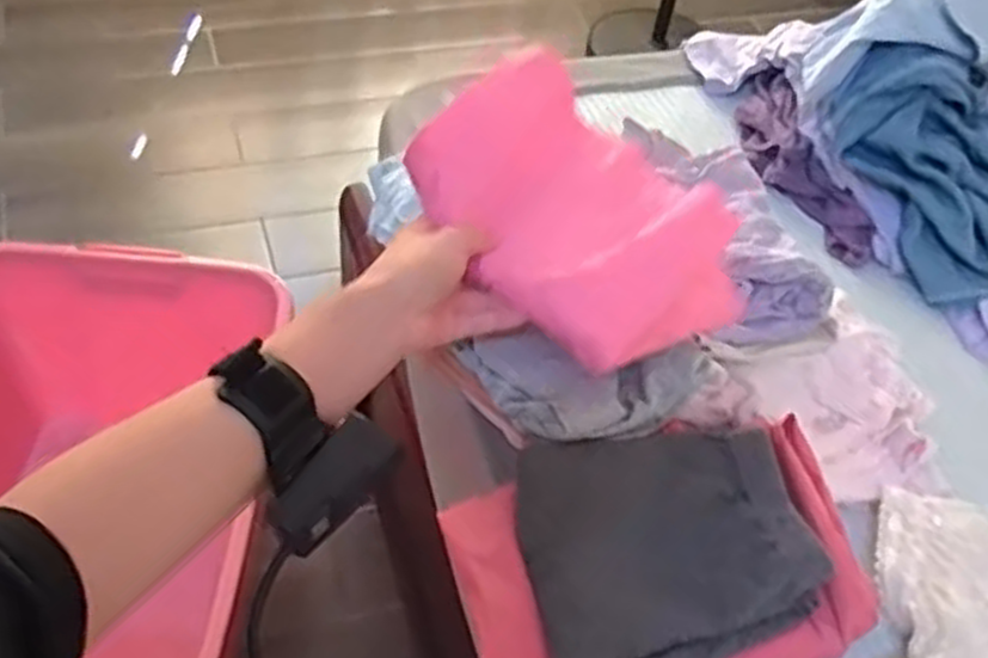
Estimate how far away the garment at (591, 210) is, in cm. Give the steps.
Edge pixels: (454, 97), (728, 325)
Real span ≈ 22.0 cm
Span in pixels = sqrt((728 - 454)^2 + (325 - 97)^2) = 356 px
Focal length ≈ 930 px
Depth = focal length * real span / span in pixels = 930 * 22.0 / 356 = 57.5 cm
